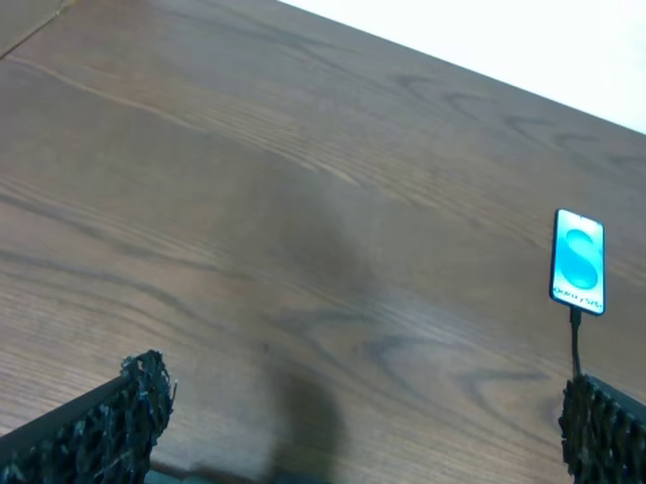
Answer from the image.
> the depth at the surface at <411, 284>? Measure in mm. Reply in plain English.
The camera's distance to the surface at <411, 284> comes out to 527 millimeters.
> nearer the camera? the surface at <234, 317> or the surface at <405, 49>
Reply in plain English.
Of the surface at <234, 317> and the surface at <405, 49>, the shallower in depth is the surface at <234, 317>.
> Say the depth of the surface at <563, 93>. Measure in mm. Reply in plain English.
The surface at <563, 93> lies at roughly 745 millimeters from the camera.
> Tell me how much more distant the surface at <41, 174> is than the surface at <303, 441>. Measure in mm. Reply in plain English.
Relative to the surface at <303, 441>, the surface at <41, 174> is further back by 117 millimeters.
> How much distance lies between the surface at <563, 93> and the surface at <41, 174>, point to point? Measure in mm. Reply in plain English.
The vector from the surface at <563, 93> to the surface at <41, 174> has a length of 809 millimeters.
> Guess how far the surface at <342, 94> is from the lens. Measure in mm. Reply in plain English.
The camera's distance to the surface at <342, 94> comes out to 686 millimeters.
> Distance between the surface at <411, 284> and the surface at <405, 49> please
Measure in mm. Reply in plain English.
The distance of the surface at <411, 284> from the surface at <405, 49> is about 470 millimeters.
